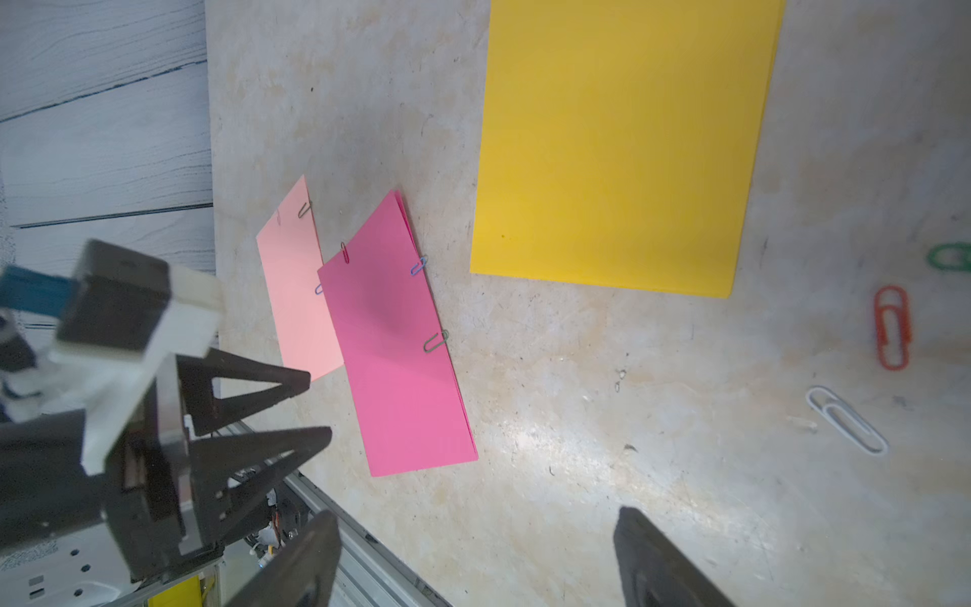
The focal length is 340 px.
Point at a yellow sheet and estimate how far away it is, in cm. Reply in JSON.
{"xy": [620, 141], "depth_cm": 16.9}
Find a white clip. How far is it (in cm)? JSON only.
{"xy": [845, 419], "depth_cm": 12.8}
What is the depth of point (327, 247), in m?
0.349
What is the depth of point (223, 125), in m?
0.509
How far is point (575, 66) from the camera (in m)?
0.180
